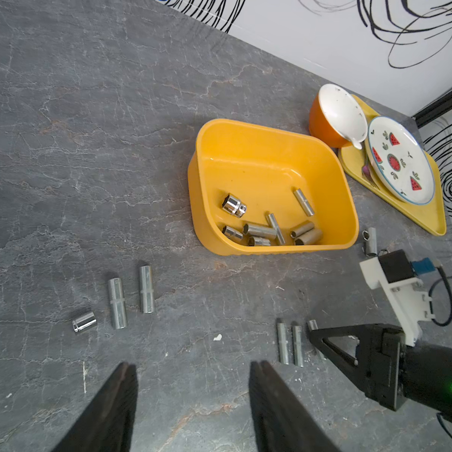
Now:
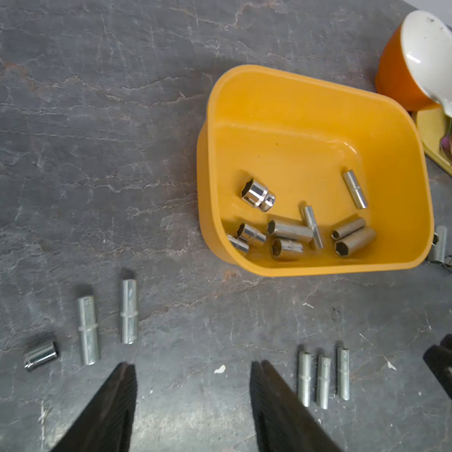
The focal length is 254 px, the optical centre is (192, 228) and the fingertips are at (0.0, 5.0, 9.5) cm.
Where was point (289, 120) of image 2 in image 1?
[251, 155]
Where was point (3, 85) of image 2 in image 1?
[50, 135]
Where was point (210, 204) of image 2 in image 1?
[204, 210]
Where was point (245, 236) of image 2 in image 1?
[228, 234]
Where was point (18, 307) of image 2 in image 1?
[64, 289]
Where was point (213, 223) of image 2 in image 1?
[208, 222]
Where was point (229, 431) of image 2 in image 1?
[229, 388]
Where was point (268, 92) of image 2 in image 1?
[234, 136]
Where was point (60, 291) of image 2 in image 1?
[95, 277]
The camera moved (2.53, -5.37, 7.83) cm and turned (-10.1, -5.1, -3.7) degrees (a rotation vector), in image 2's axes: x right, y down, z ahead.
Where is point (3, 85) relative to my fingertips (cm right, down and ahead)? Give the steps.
Same point in image 1: (50, 135)
Lens distortion: small
Corrected for the turn = (50, 135) rotated by (10.1, 5.1, 3.7) degrees = (76, 77)
Disparity in x = 76 - 3 = 73 px
Pixels from centre = 76 - 192 = -116 px
Depth = (focal length · move right - pixels from centre · move ahead) / disparity = (254 · 2.53 - (-116) · 7.83) / 73 = (642.62 - (-908.28)) / 73 = 1550.9 / 73 = 21.2 cm
Right of the camera ≈ -15.8 cm
Down from the camera ≈ -11.2 cm
Offset = (right, down, depth) - fingertips = (-15.8, -11.2, 21.2) - (0.0, 5.0, 9.5) = (-15.8, -16.2, 11.7) cm
Is that point where the fingertips would close? no
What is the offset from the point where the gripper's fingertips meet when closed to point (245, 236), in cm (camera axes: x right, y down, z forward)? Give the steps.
Same point in image 1: (228, 234)
Lens distortion: small
Corrected for the turn = (228, 234) rotated by (10.1, 5.1, 3.7) degrees = (253, 192)
Disparity in y = 192 - 236 = -44 px
Pixels from centre = 192 - 228 = -36 px
Depth = (focal length · move down - pixels from centre · move ahead) / disparity = (254 · (-5.37) - (-36) · 7.83) / (-44) = (-1363.98 - (-281.88)) / (-44) = -1082.1 / (-44) = 24.6 cm
Right of the camera = (x - centre x) · depth / focal length = (245 - 192) · 24.6 / 254 = 5.1 cm
Down from the camera = (y - centre y) · depth / focal length = (236 - 228) · 24.6 / 254 = 0.8 cm
Offset = (right, down, depth) - fingertips = (5.1, 0.8, 24.6) - (0.0, 5.0, 9.5) = (5.1, -4.2, 15.1) cm
Is that point where the fingertips would close? no
